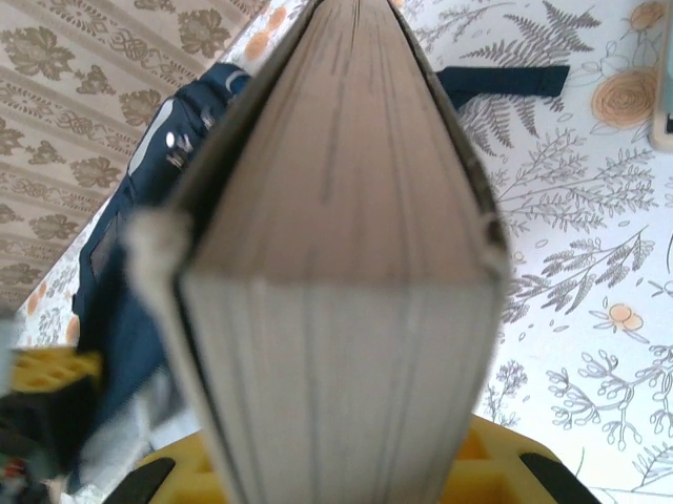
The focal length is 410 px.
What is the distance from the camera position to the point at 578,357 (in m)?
0.246

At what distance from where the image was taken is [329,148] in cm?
6.1

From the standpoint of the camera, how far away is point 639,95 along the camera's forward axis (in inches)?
10.12

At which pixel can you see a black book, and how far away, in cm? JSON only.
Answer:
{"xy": [348, 188], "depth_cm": 5.6}

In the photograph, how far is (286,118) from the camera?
65 mm

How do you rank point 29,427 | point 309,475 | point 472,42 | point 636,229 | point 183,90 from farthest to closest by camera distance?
point 183,90 > point 472,42 > point 636,229 > point 29,427 > point 309,475

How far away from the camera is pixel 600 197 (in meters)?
0.258

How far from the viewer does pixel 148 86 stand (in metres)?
0.569

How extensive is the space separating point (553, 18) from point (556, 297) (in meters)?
0.206

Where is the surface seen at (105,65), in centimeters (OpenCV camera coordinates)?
(-30.3, -24.2, 52.6)

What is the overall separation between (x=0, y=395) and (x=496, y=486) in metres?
0.241

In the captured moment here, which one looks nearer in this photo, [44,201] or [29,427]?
[29,427]

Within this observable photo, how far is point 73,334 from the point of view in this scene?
61.8 cm

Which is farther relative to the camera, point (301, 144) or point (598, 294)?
point (598, 294)

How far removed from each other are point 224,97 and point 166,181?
0.355 ft

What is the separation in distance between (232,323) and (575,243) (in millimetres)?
270

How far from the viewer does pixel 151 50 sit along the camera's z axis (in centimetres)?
53.5

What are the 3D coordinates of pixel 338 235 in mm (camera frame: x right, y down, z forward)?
(0, -2, 50)
